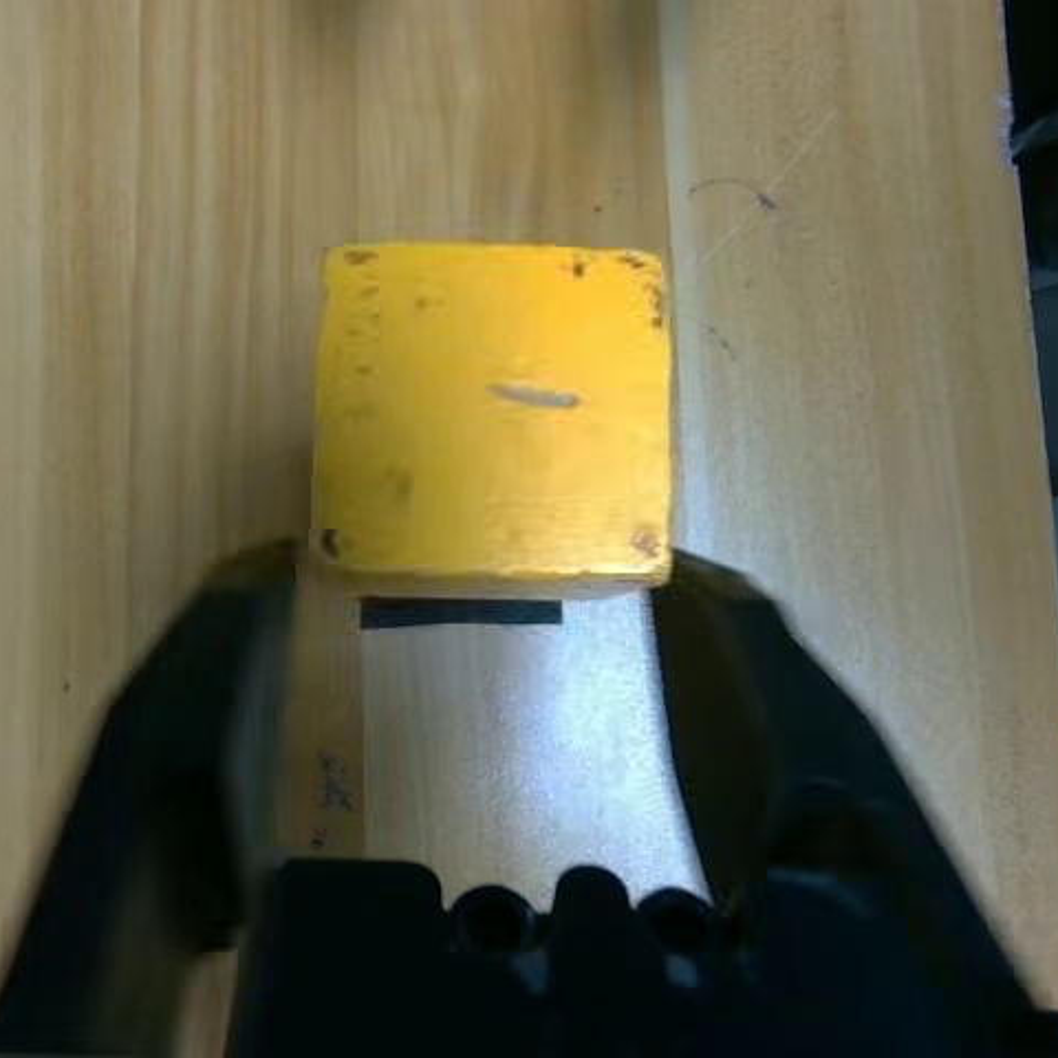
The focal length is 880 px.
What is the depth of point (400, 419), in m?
0.098
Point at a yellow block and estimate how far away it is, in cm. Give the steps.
Pixel: (494, 375)
Edges: (318, 419), (668, 419)
Size in pixels = 668 - 318 = 350 px
Physical size ≈ 4.1 cm
Depth = focal length * physical size / size in pixels = 880 * 4.1 / 350 = 10.3 cm
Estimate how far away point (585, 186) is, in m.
0.221
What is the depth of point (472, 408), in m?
0.098
